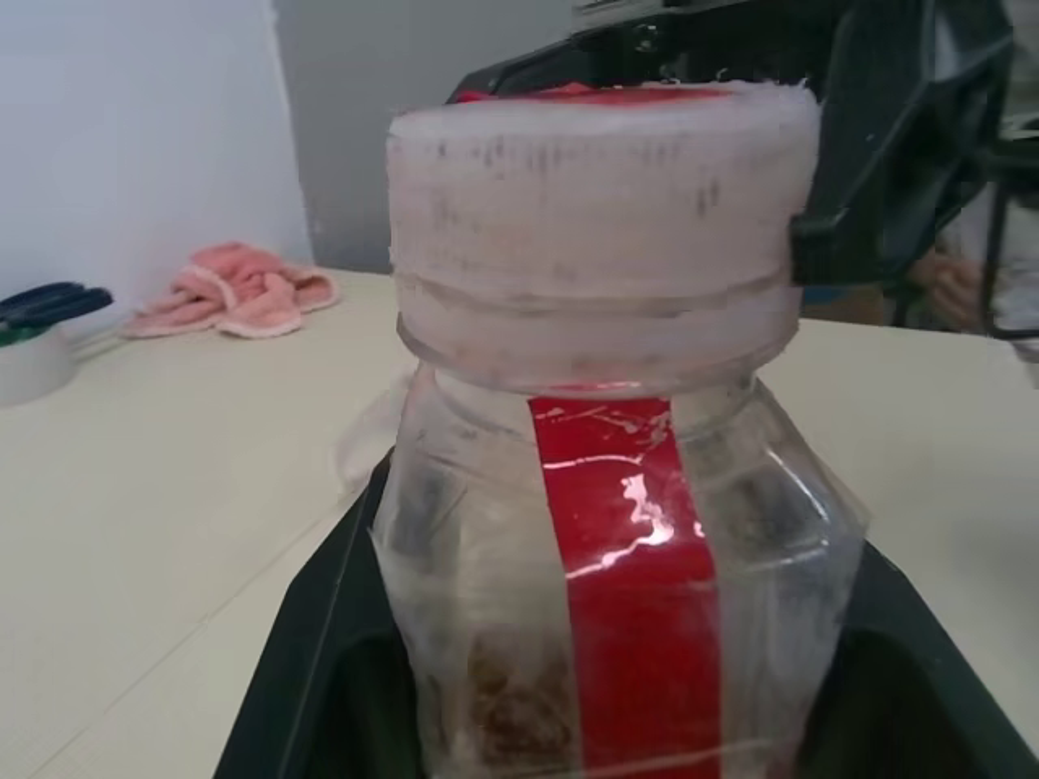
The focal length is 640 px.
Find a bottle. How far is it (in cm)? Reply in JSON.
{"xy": [619, 547], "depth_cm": 5.4}
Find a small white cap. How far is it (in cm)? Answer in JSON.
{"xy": [586, 242], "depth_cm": 5.4}
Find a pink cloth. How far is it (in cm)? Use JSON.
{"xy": [239, 291], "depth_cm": 63.0}
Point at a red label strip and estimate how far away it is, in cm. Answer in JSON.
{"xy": [637, 721], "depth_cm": 5.7}
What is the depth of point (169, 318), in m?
0.627
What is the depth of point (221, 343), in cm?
59.7
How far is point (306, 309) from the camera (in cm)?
65.9
